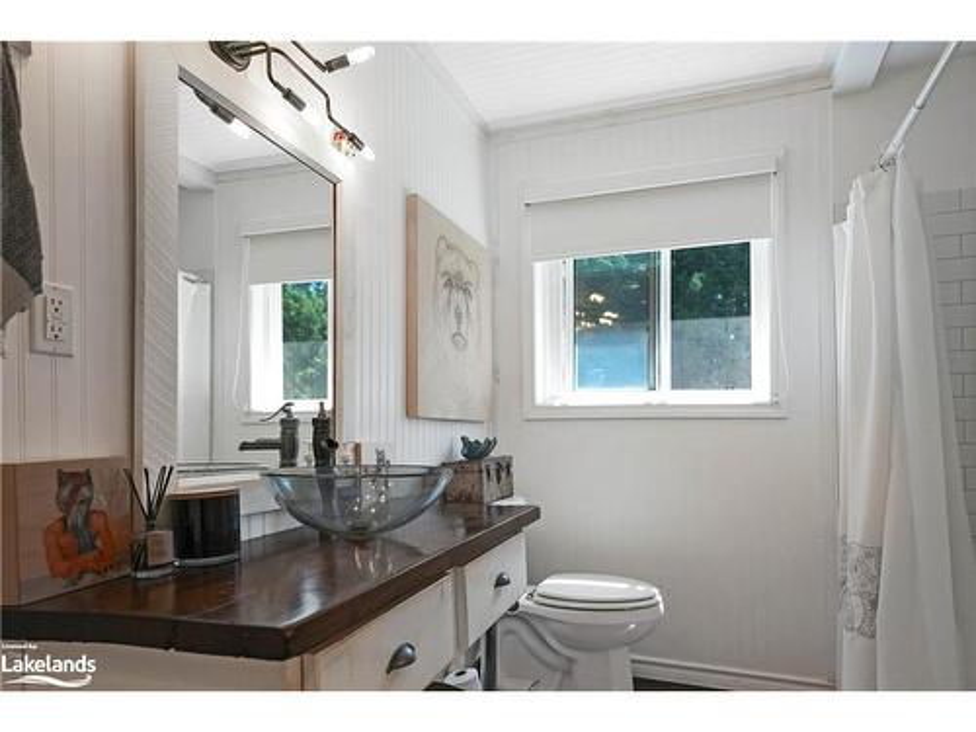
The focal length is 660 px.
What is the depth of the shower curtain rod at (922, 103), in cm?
191.0
